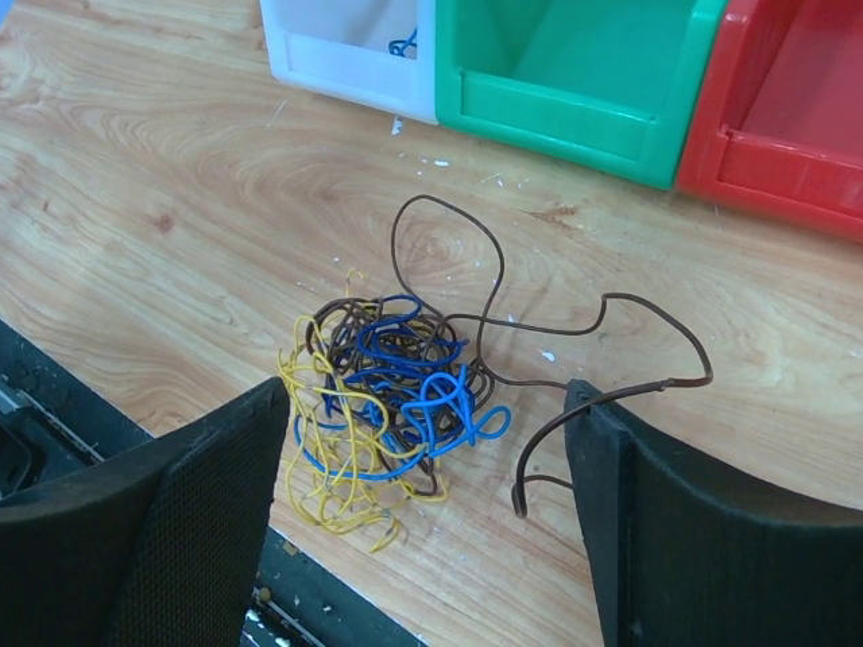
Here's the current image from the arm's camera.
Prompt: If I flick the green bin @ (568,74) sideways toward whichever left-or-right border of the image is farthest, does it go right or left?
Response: left

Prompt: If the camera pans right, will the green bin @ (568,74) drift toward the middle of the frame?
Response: yes

